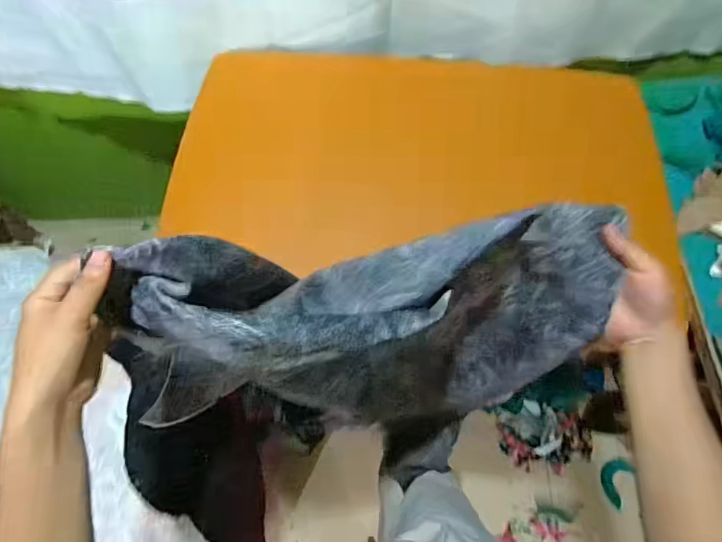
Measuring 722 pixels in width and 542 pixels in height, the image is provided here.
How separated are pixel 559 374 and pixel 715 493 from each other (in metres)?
0.91

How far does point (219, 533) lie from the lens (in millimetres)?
729

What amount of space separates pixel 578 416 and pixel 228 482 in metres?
0.89

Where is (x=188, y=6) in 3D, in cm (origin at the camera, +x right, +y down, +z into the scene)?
(-27.4, -41.9, 74.4)

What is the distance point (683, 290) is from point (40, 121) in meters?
1.44

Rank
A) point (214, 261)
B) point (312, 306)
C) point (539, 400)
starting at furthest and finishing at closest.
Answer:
1. point (539, 400)
2. point (312, 306)
3. point (214, 261)

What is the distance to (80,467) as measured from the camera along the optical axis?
34.0 cm

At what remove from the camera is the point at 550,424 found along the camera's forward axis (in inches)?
47.37

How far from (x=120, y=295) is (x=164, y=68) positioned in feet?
1.91

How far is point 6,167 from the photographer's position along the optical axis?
1.20 metres

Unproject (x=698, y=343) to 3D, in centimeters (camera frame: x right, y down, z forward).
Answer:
(54.0, 11.7, 75.2)

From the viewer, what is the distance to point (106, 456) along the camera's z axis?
61.7 cm

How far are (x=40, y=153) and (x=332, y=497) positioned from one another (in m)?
1.16

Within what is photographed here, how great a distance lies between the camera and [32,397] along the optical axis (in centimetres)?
30.9

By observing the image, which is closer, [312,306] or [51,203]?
[312,306]

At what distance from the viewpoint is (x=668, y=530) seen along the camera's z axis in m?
0.37

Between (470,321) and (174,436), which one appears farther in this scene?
(174,436)

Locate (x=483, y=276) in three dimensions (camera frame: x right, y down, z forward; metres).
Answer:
(0.131, 0.006, 0.502)

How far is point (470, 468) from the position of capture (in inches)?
47.41

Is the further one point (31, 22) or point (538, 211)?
point (31, 22)

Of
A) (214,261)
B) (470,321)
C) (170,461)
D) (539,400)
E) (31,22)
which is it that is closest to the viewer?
(214,261)

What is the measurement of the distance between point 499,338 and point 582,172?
42.8cm

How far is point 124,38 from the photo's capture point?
74.2 cm
